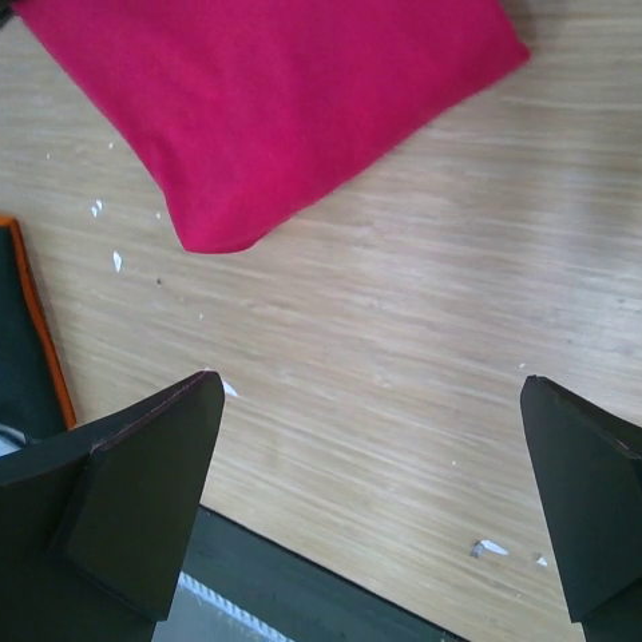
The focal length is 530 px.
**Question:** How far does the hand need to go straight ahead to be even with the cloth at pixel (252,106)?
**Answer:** 17 centimeters

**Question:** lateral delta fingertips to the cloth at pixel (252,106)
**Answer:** Left by 6 centimeters

